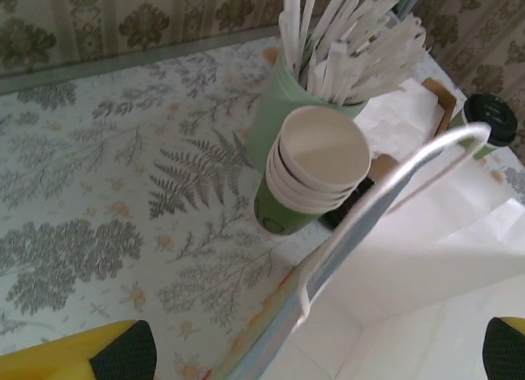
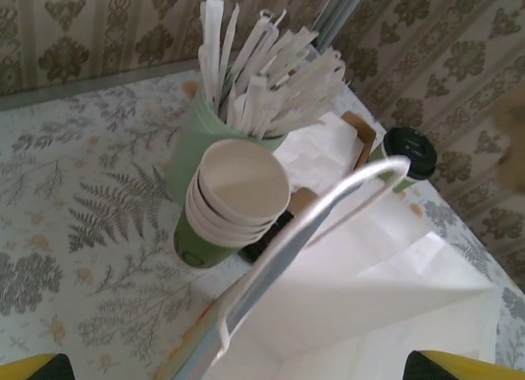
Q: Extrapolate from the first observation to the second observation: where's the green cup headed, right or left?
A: Left
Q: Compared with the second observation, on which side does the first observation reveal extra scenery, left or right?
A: Left
